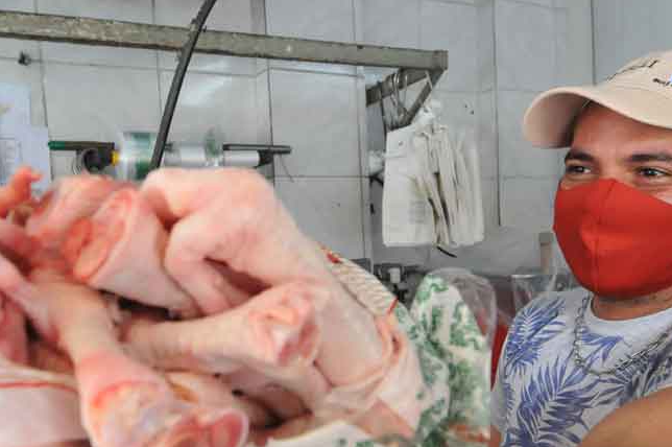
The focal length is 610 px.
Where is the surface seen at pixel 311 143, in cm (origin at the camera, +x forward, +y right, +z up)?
(211, -9, 26)

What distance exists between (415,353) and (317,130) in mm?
1743

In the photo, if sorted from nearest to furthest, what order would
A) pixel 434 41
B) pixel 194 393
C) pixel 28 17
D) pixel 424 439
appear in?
pixel 194 393, pixel 424 439, pixel 28 17, pixel 434 41

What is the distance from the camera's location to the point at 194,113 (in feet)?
6.50

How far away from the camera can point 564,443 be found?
1.05 metres

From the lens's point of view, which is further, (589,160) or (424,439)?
(589,160)

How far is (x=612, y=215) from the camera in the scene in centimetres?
108

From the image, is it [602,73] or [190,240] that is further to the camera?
[602,73]

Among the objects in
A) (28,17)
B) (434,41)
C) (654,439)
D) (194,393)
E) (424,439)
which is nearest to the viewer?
(194,393)

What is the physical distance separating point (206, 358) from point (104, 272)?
78 millimetres

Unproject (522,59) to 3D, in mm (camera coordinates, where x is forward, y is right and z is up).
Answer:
(2632, 743, 652)

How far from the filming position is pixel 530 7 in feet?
8.73

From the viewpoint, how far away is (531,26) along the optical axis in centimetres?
266

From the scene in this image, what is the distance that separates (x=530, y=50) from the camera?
2653 mm

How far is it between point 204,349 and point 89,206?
0.40 ft

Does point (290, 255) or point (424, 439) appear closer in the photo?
point (290, 255)

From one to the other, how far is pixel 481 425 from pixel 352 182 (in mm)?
1738

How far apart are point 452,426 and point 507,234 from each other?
1.80 meters

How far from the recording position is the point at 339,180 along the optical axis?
2.15 m

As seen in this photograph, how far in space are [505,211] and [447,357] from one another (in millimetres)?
2174

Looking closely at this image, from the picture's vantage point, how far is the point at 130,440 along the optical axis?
0.29 m

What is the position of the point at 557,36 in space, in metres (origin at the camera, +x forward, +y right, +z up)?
(2.73, 0.91, 0.76)

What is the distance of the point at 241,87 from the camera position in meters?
2.06
